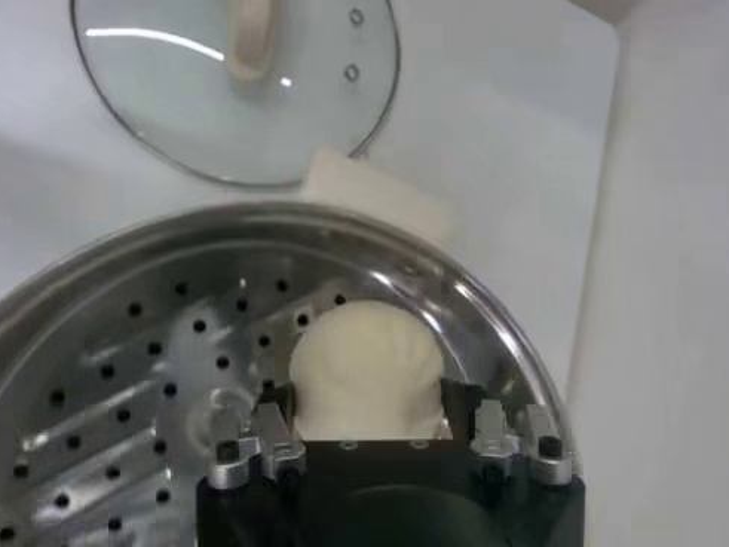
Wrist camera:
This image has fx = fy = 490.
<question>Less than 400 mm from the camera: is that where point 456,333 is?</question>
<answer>Yes.</answer>
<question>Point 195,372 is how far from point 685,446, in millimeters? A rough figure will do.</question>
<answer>Approximately 389 mm.</answer>
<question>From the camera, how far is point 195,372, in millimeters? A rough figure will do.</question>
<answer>Approximately 253 mm.</answer>
